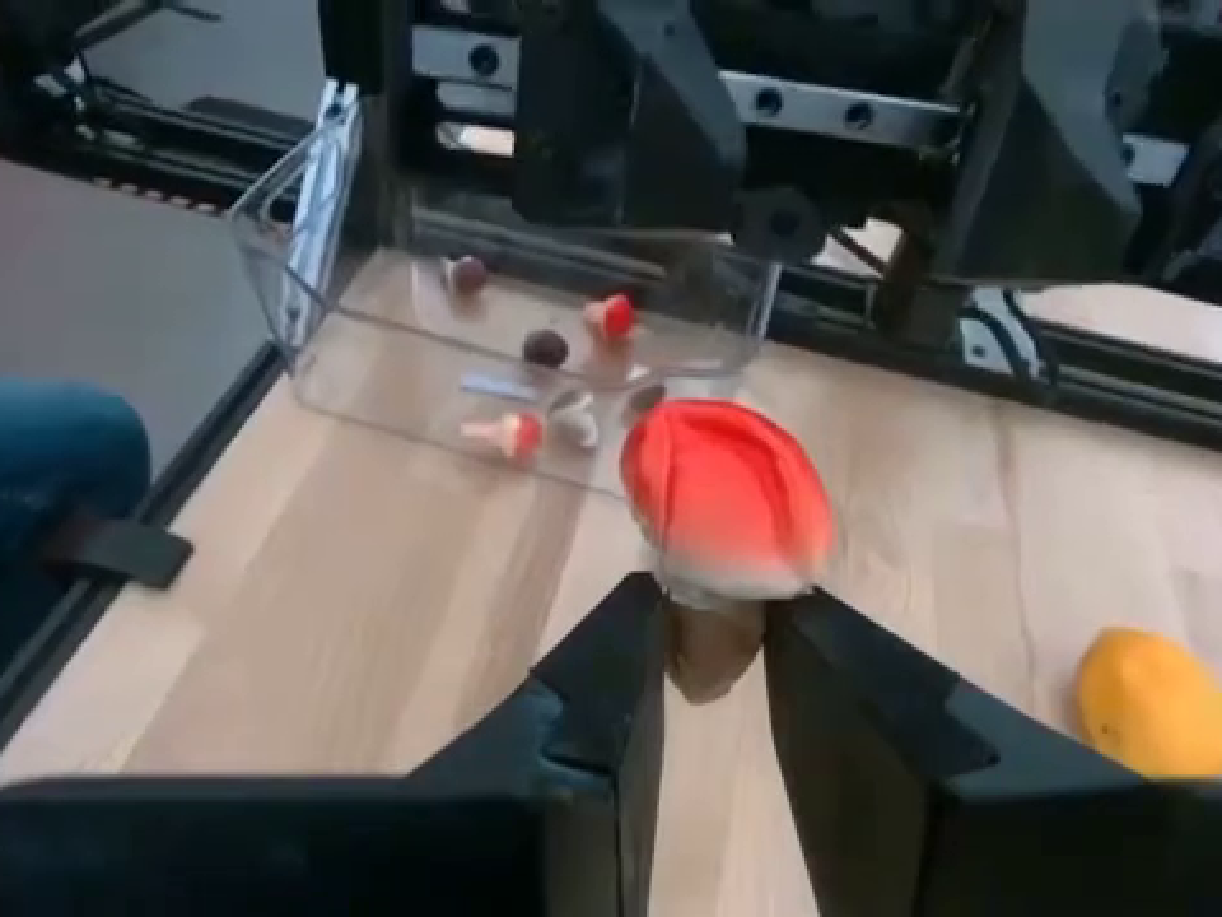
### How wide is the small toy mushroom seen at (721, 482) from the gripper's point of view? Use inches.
0.8 in, roughly.

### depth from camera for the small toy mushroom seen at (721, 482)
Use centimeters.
I'd say 9.2 cm.

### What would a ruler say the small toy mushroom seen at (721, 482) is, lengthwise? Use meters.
Best guess, 0.029 m.

